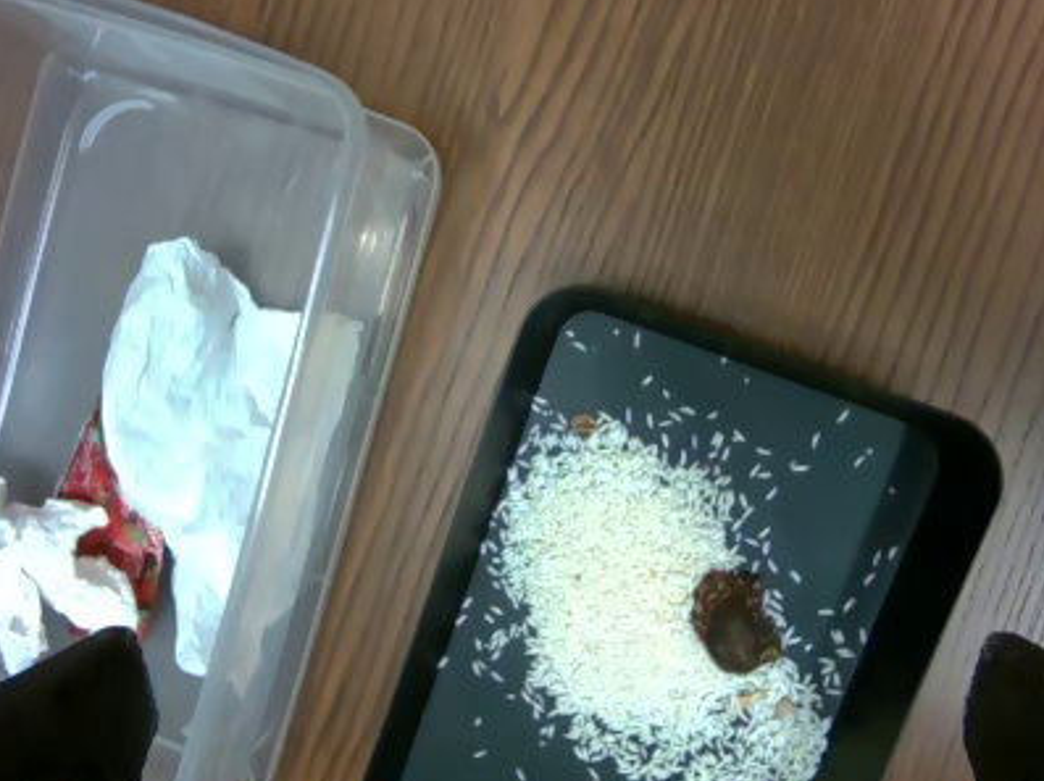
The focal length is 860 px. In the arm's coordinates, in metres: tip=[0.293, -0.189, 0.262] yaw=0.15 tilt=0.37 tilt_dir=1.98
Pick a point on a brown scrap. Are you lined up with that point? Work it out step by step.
Brown scrap: at (735, 624)
Where the gripper would land: (623, 401)
Offset right in the picture ≈ 0.048 m
Offset up in the picture ≈ -0.093 m
Picture right, in the arm's axes = (cos(yaw), sin(yaw)) = (cos(0.15), sin(0.15)) = (0.989, 0.149)
Picture up, in the arm's axes = (-sin(yaw), cos(yaw)) = (-0.149, 0.989)
Move = offset right × picture right + offset up × picture up = 0.048 × (0.989, 0.149) + (-0.093) × (-0.149, 0.989) = (0.061, -0.085) m
New position = tip + move = (0.293, -0.189) + (0.061, -0.085) = (0.354, -0.274) m
Distance to move = √(0.061² + (-0.085)²) = 0.105 m
Lined up (within 0.02 m)? 0.105 ≥ 0.02, so no
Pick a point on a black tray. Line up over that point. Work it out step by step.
Black tray: at (919, 487)
Where the gripper would land: (623, 401)
Offset right in the picture ≈ 0.122 m
Offset up in the picture ≈ -0.035 m
Picture right, in the arm's axes = (cos(yaw), sin(yaw)) = (cos(0.15), sin(0.15)) = (0.989, 0.149)
Picture up, in the arm's axes = (-sin(yaw), cos(yaw)) = (-0.149, 0.989)
Move = offset right × picture right + offset up × picture up = 0.122 × (0.989, 0.149) + (-0.035) × (-0.149, 0.989) = (0.126, -0.016) m
New position = tip + move = (0.293, -0.189) + (0.126, -0.016) = (0.419, -0.205) m
Distance to move = √(0.126² + (-0.016)²) = 0.127 m
Lined up to begin with (within 0.02 m)? 0.127 ≥ 0.02, so no
